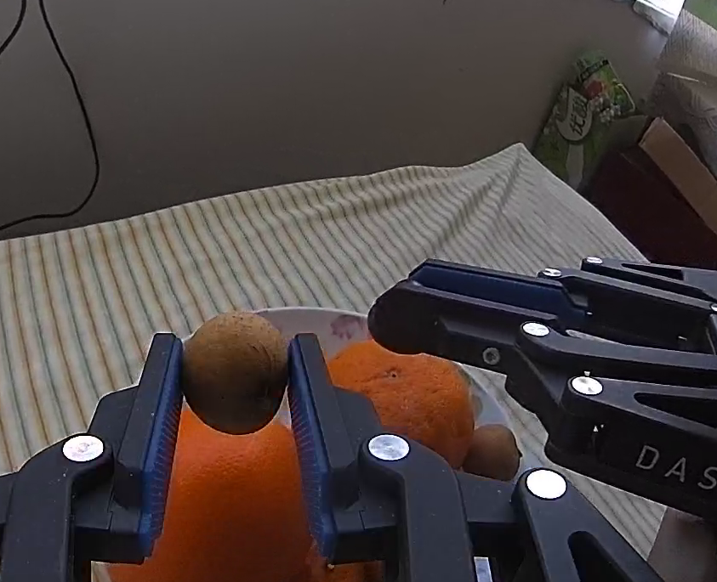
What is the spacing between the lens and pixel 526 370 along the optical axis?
0.406ft

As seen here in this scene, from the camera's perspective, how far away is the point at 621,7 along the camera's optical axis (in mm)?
765

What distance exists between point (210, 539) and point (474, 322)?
0.09m

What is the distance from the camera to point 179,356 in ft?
0.36

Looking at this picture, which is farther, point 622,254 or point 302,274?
point 622,254

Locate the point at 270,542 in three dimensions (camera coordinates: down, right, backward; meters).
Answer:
(0.069, -0.020, -0.130)

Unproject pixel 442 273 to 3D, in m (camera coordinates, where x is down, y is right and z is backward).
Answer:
(-0.005, 0.028, -0.173)

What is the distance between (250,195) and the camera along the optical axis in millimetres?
346

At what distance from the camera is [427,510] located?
72 millimetres

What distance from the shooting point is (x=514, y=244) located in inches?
15.77

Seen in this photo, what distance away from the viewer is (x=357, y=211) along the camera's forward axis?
14.46 inches

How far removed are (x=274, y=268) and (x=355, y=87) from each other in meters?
0.35

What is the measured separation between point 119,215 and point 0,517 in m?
0.51

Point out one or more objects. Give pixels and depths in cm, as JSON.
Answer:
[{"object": "green bag", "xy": [587, 118], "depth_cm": 79.9}, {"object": "round brown fruit", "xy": [234, 373], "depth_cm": 10.6}]

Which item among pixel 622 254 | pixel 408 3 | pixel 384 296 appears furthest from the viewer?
pixel 408 3

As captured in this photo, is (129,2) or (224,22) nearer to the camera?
(129,2)

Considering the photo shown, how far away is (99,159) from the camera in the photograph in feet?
1.50

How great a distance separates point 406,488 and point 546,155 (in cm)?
91.2
